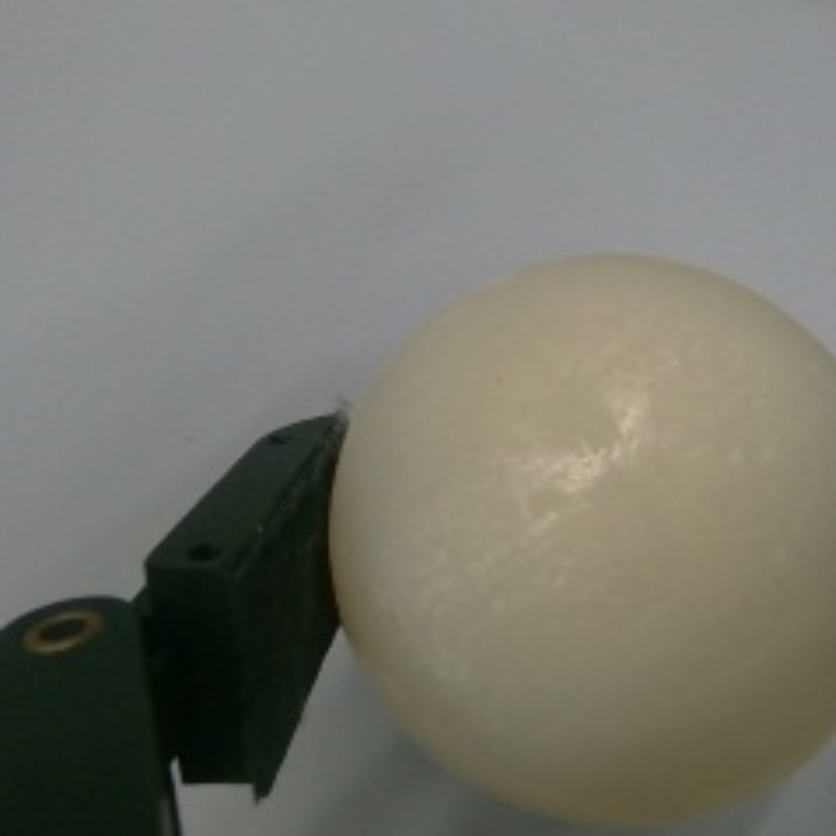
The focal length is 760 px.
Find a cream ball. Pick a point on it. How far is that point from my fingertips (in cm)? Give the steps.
Where the fingertips would meet: at (589, 470), depth: about 11.4 cm
Cream ball: at (620, 533), depth: about 7.2 cm
Ahead = object depth - fingertip depth = 7.2 - 11.4 = -4.2 cm
Right of the fingertips: about 0.0 cm
Down from the fingertips: about 0.3 cm
Distance = sqrt(ahead^2 + right^2 + down^2) = sqrt((-4.2)^2 + 0.0^2 + 0.3^2) = 4.2 cm
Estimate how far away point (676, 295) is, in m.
0.084
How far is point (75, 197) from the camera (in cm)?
16.7
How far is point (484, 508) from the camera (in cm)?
7.5
